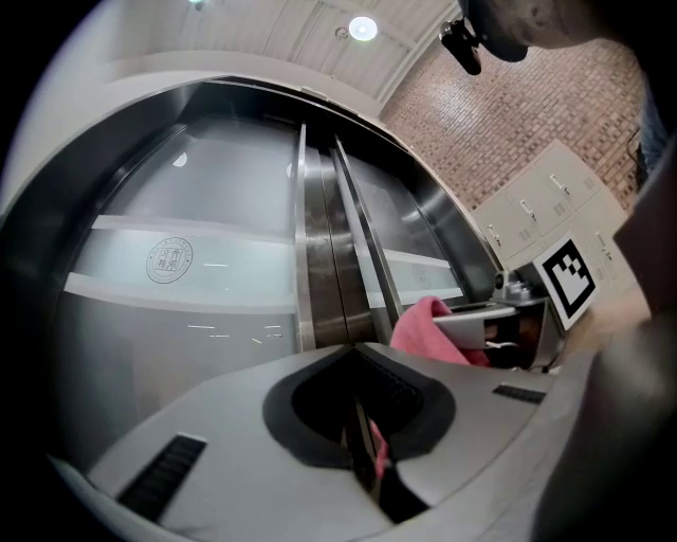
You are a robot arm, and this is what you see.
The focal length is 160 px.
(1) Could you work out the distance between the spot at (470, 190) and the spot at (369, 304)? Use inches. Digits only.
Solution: 65.1
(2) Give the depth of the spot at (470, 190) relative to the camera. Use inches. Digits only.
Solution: 49.1
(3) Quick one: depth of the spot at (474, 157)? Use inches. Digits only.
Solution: 46.9
